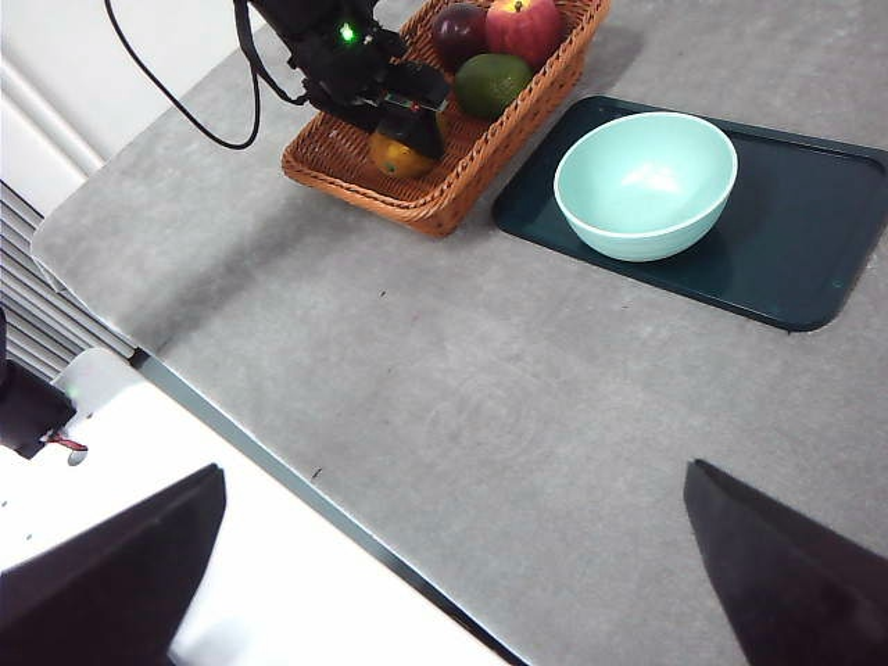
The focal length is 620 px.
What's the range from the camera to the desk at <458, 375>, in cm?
45.7cm
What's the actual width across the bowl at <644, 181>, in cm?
12.2cm
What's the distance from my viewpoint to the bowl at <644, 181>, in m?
0.486m
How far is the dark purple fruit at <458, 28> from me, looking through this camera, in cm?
58.9cm
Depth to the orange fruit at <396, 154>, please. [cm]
53.7cm
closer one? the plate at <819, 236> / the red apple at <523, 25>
the plate
